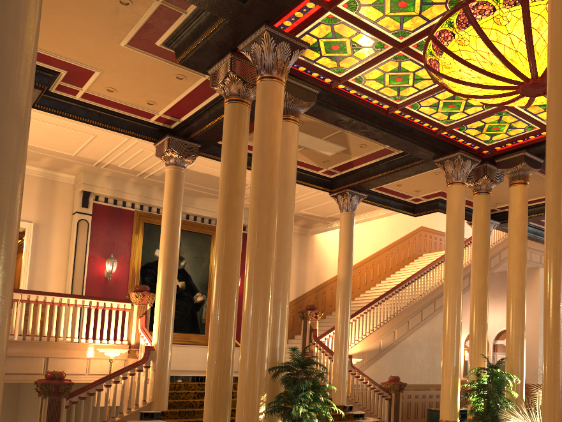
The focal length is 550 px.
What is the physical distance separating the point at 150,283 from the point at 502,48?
10970 mm

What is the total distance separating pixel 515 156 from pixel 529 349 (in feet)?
39.7

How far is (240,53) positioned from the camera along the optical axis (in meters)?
8.33

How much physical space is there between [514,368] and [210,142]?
7025 millimetres

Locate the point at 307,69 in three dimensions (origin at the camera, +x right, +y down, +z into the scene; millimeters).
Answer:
(380, -2040, 8701)

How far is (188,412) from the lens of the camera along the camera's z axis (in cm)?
986

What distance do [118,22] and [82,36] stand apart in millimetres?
723

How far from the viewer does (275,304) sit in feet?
25.2

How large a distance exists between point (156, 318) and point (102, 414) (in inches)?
141

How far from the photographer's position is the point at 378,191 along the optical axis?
14016 millimetres

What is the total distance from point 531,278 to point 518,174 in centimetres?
1151

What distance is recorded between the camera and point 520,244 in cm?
995

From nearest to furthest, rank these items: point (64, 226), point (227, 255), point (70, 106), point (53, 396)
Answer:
point (227, 255) < point (53, 396) < point (70, 106) < point (64, 226)

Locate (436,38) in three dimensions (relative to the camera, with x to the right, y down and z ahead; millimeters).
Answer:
(1966, -2167, 7408)

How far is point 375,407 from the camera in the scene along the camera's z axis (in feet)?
41.4

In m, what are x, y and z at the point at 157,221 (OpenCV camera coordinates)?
(-3.31, 0.34, 15.60)

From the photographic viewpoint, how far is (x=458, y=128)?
10.2 metres

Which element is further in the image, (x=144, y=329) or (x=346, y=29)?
(x=144, y=329)

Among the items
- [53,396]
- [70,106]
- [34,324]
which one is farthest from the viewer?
[34,324]

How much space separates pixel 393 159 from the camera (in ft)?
38.6

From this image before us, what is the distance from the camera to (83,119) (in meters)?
10.5

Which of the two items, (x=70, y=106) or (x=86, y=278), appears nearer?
(x=70, y=106)

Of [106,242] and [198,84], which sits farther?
[106,242]
